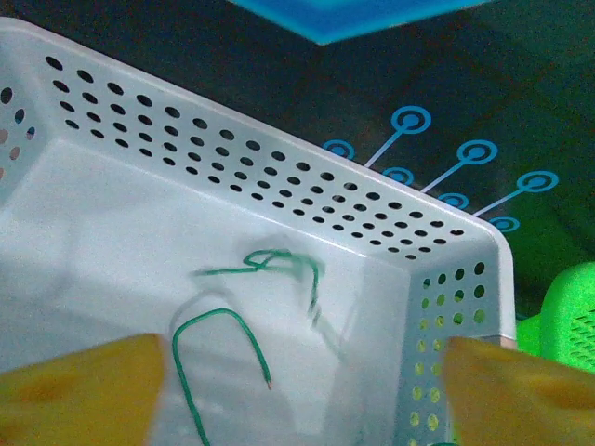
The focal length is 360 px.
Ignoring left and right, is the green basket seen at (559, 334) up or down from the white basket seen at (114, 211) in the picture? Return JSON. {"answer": "down"}
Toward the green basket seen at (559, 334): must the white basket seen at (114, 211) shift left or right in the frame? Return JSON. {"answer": "right"}
